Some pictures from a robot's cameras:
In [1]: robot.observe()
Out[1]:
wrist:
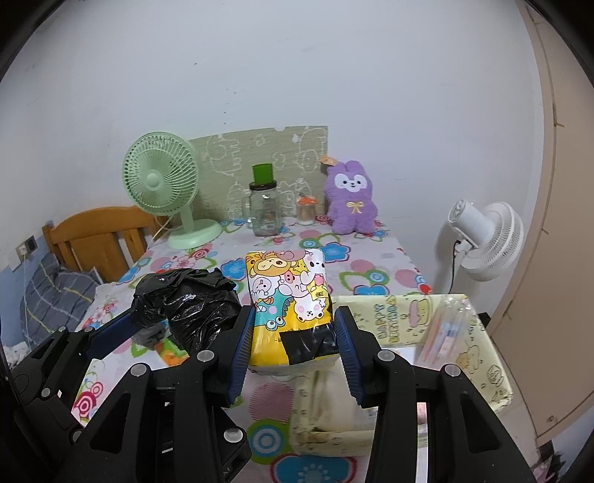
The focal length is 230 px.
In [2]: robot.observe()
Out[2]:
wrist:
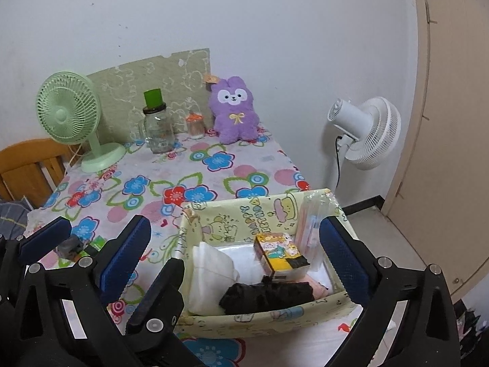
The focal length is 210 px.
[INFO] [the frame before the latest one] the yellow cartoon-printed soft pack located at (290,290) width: 1.6 inches
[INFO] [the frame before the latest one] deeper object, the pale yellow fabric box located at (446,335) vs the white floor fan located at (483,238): The white floor fan
